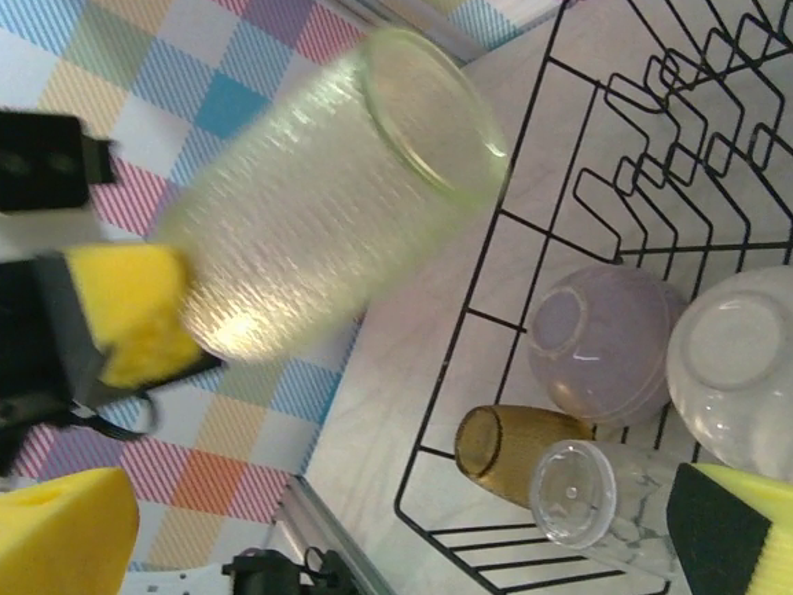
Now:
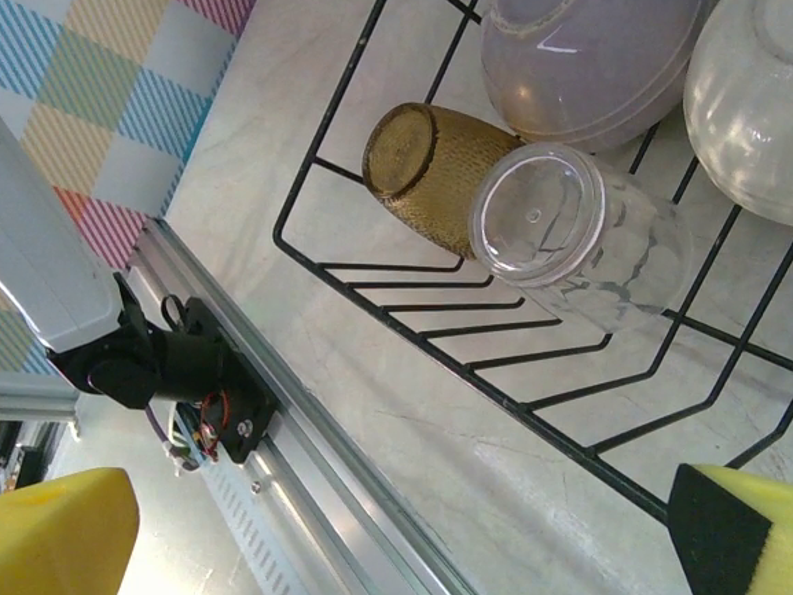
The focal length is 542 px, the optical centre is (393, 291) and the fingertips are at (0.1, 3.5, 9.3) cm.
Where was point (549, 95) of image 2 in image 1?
[580, 391]
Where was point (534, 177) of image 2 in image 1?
[567, 464]
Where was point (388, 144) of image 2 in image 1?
[469, 437]
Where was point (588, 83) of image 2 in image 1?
[608, 379]
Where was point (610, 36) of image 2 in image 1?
[615, 346]
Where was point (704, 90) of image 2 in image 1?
[674, 395]
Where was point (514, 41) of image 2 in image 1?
[548, 360]
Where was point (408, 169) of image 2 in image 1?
[485, 456]
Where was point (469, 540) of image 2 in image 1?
out of view
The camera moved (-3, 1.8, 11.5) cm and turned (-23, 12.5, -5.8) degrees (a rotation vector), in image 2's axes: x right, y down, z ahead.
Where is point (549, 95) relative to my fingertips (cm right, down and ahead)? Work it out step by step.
Match in image 1: (580, 391)
Lens distortion: small
With the camera's turn undone = (580, 391) rotated by (23, -12.5, 5.8) degrees = (455, 182)
Parallax in x = 455 - 549 = -94 px
Pixels from centre = 455 - 393 = 62 px
Depth = (focal length · move right - pixels from centre · move ahead) / parallax = (542 · (-3) - 62 · 11.5) / (-94) = (-1626 - 713) / (-94) = -2339 / (-94) = 24.9 cm
Right of the camera = (x - centre x) · depth / focal length = (549 - 393) · 24.9 / 542 = 7.2 cm
Down from the camera = (y - centre y) · depth / focal length = (95 - 291) · 24.9 / 542 = -9.0 cm
Offset = (right, down, depth) - fingertips = (7.2, -9.0, 24.9) - (0.1, 3.5, 9.3) = (7.1, -12.5, 15.6) cm
Between the fingers? no
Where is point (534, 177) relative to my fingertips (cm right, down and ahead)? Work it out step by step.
Match in image 1: (567, 464)
Lens distortion: small
With the camera's turn undone = (567, 464) rotated by (23, -12.5, 5.8) degrees = (431, 247)
Parallax in x = 431 - 534 = -103 px
Pixels from centre = 431 - 393 = 38 px
Depth = (focal length · move right - pixels from centre · move ahead) / parallax = (542 · (-3) - 38 · 11.5) / (-103) = (-1626 - 437) / (-103) = -2063 / (-103) = 20.0 cm
Right of the camera = (x - centre x) · depth / focal length = (534 - 393) · 20.0 / 542 = 5.2 cm
Down from the camera = (y - centre y) · depth / focal length = (177 - 291) · 20.0 / 542 = -4.2 cm
Offset = (right, down, depth) - fingertips = (5.2, -4.2, 20.0) - (0.1, 3.5, 9.3) = (5.1, -7.7, 10.7) cm
Between the fingers? no
